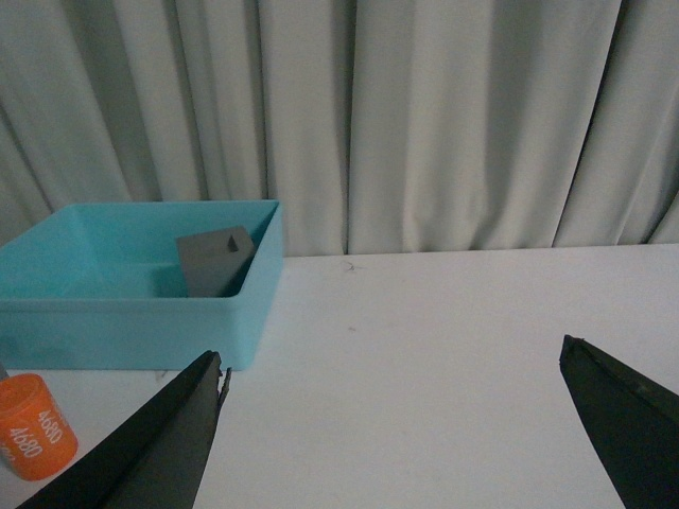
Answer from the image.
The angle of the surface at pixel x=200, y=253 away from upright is 89°.
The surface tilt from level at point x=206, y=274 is 83°.
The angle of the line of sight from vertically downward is 59°.
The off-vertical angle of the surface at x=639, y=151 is 7°.
